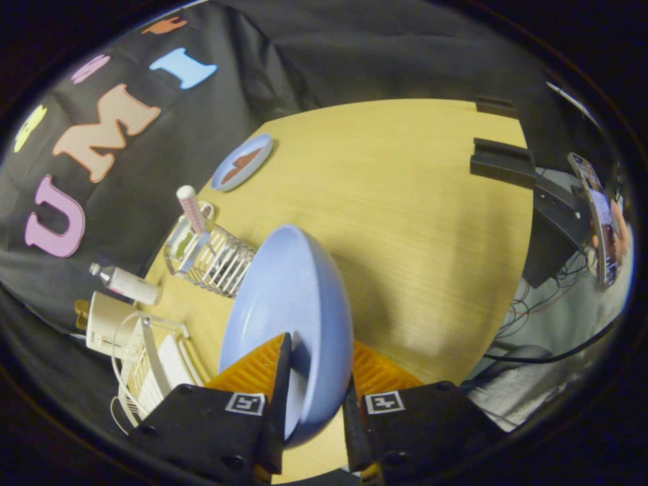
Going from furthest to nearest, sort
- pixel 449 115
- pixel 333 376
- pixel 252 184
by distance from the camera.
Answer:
pixel 252 184, pixel 449 115, pixel 333 376

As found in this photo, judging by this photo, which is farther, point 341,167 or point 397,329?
point 341,167

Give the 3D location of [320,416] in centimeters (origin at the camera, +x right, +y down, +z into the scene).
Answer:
(0.0, 7.6, 5.8)

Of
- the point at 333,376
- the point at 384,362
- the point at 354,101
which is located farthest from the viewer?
the point at 354,101

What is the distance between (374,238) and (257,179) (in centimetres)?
33.3

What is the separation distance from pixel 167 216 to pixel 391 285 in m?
0.842

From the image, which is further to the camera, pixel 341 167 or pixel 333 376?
pixel 341 167

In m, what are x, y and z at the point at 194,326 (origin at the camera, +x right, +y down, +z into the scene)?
(-0.213, 0.156, 0.295)

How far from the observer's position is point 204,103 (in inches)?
23.08

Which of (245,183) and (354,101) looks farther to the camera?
(354,101)

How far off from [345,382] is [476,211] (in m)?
0.199

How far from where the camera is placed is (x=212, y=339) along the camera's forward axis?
262mm

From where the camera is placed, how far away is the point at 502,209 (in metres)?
0.159

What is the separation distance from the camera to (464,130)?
220 mm

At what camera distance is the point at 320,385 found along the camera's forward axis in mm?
65

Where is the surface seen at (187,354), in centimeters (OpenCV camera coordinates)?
(-21.1, 19.8, 25.3)

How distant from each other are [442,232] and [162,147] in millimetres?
878

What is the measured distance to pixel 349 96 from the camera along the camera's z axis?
0.803 metres

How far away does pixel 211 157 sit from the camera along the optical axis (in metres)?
0.724

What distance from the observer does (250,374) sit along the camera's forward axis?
82 mm

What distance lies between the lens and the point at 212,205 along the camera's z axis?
1.674ft

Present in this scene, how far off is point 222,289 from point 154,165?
71.2 cm

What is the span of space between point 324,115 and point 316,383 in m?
0.565
